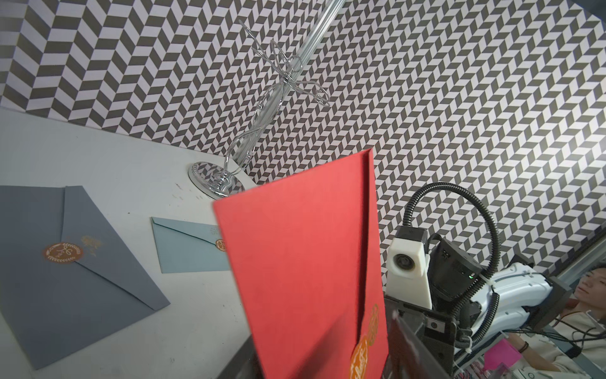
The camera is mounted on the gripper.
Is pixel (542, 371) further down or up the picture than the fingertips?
Pixel (542, 371) is further down in the picture.
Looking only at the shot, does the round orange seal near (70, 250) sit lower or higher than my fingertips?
In the shot, the round orange seal near (70, 250) appears higher than the fingertips.
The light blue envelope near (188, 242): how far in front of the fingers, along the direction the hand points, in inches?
About 9.6 in.
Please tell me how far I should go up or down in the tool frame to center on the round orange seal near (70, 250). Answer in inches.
Go 2.9 in down.
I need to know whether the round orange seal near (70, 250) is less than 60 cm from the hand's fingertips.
Yes.
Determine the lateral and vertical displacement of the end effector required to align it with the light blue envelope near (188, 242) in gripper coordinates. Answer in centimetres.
It's 23.8 cm left and 14.1 cm down.
